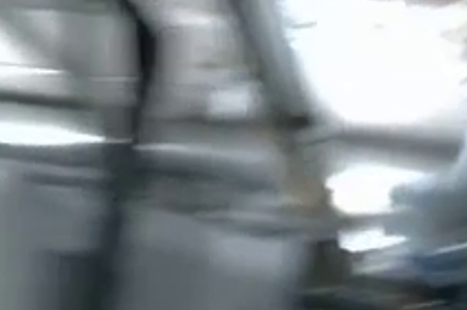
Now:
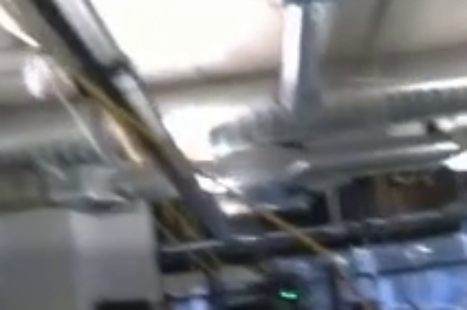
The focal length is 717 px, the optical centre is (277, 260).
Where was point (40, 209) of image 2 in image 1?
[199, 218]
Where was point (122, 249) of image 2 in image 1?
[265, 276]
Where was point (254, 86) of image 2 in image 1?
[437, 158]
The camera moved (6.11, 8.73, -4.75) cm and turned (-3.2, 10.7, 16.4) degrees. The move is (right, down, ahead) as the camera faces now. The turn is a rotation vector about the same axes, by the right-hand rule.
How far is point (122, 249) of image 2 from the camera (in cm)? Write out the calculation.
Match in image 1: (265, 276)
Lens distortion: small
With the camera's turn undone = (265, 276) rotated by (3.2, -10.7, -16.4) degrees = (130, 258)
Disparity in y = 258 - 249 = 9 px, too small to triangulate
Depth by eye ≈ 534.0 cm
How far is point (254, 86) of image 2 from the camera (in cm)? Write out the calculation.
Match in image 1: (437, 158)
Lens distortion: small
With the camera's turn undone = (437, 158) rotated by (3.2, -10.7, -16.4) degrees = (263, 98)
Disparity in y = 98 - 86 = 12 px
Pixels from centre = 98 - 260 = -162 px
Depth = (focal length · move down - pixels from centre · move ahead) / disparity = (717 · 8.73 - (-162) · (-4.75)) / 12 = (6259.41 - 769.5) / 12 = 5489.91 / 12 = 457.5 cm
